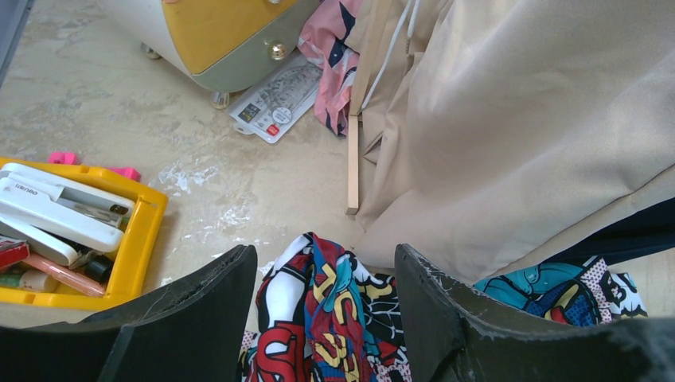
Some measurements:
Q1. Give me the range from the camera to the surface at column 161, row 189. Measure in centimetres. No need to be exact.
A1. 39

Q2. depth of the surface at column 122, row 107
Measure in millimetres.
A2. 425

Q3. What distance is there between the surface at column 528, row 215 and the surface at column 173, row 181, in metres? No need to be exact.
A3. 0.37

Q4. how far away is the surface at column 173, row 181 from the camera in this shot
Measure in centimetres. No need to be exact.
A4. 40

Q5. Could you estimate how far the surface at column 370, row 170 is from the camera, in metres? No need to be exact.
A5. 0.43

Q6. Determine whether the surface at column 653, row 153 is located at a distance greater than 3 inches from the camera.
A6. Yes.

